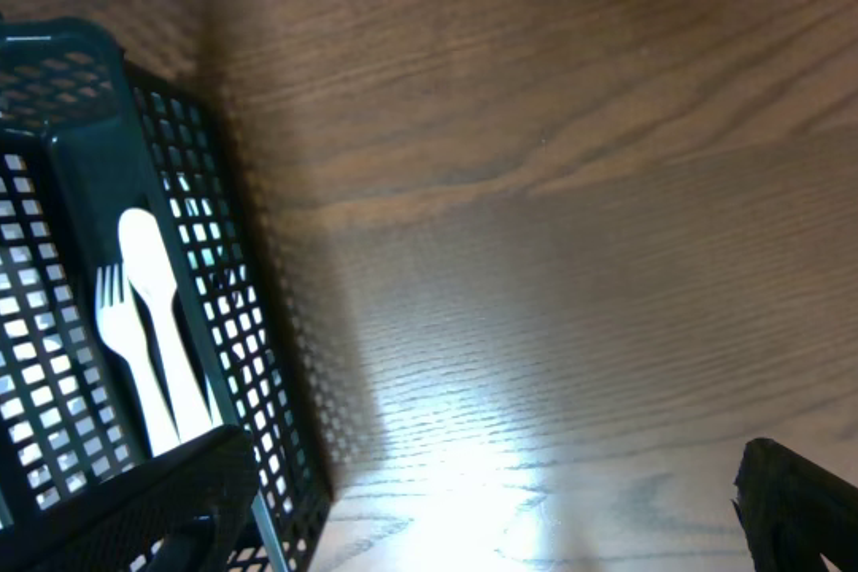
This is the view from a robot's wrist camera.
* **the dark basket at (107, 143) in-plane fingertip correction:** left by 221mm and up by 23mm
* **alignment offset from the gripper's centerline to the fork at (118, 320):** left by 220mm and down by 72mm
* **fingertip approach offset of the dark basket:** 224mm
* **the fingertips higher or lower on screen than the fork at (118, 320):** lower
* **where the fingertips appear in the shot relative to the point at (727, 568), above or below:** above
